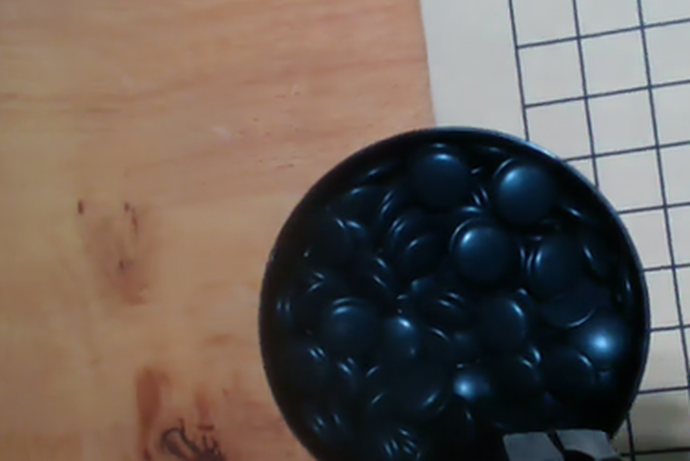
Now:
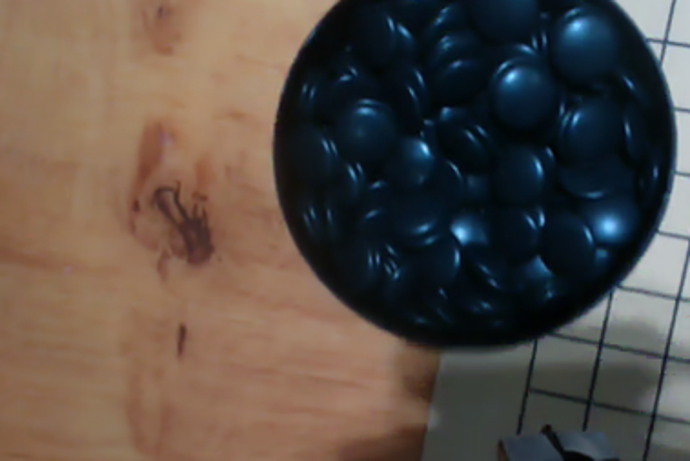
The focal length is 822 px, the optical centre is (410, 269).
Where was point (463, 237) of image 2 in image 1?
[468, 394]
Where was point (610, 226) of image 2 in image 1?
[603, 346]
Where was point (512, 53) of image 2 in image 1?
[461, 217]
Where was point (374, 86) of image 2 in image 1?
[343, 285]
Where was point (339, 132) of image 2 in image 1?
[323, 334]
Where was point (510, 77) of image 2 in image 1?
[466, 238]
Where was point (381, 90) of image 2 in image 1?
[351, 286]
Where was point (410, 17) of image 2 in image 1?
[356, 212]
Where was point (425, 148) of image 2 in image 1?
[406, 323]
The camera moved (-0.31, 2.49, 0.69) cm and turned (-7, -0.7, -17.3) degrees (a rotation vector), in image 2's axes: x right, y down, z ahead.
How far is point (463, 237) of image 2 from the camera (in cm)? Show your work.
Match in image 1: (468, 394)
Lens distortion: small
Without the rotation = (468, 394) rotated by (7, 0.7, 17.3) degrees = (453, 307)
Disparity in y = 307 - 237 = 70 px
Pixels from centre = 307 - 269 = 38 px
Depth = (focal length * move down - pixels from centre * move ahead) / disparity = (822 * 2.49 - 38 * 0.69) / 70 = (2046.78 - 26.22) / 70 = 2020.56 / 70 = 28.9 cm
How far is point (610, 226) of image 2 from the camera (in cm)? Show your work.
Match in image 1: (603, 346)
Lens distortion: small
Without the rotation = (603, 346) rotated by (7, 0.7, 17.3) degrees = (595, 302)
Disparity in y = 302 - 226 = 76 px
Pixels from centre = 302 - 269 = 33 px
Depth = (focal length * move down - pixels from centre * move ahead) / disparity = (822 * 2.49 - 33 * 0.69) / 76 = (2046.78 - 22.77) / 76 = 2024.01 / 76 = 26.6 cm
